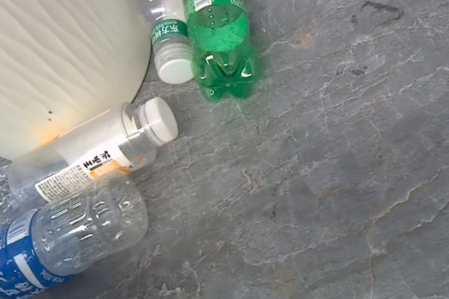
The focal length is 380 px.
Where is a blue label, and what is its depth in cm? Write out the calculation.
Position in the image: (17, 276)
Edge pixels: (2, 225), (32, 295)
Apparent size = √((32 − 2)² + (295 − 225)²) = 76 px
Physical size ≈ 5.9 cm
Depth = focal length × physical size ÷ apparent size = 380 × 5.9 ÷ 76 = 29.5 cm
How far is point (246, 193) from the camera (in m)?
0.334
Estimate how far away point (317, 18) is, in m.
0.391
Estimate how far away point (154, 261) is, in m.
0.332
